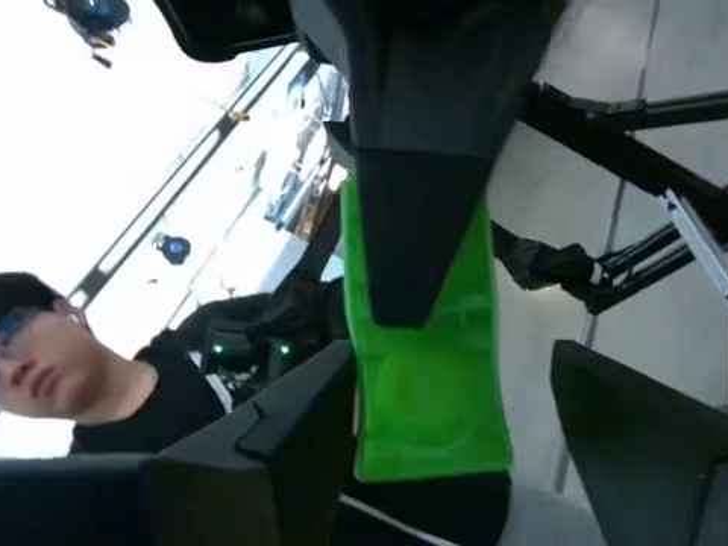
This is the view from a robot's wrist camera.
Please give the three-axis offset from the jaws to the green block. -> Left 0.005 metres; down 0.009 metres; back 0.014 metres
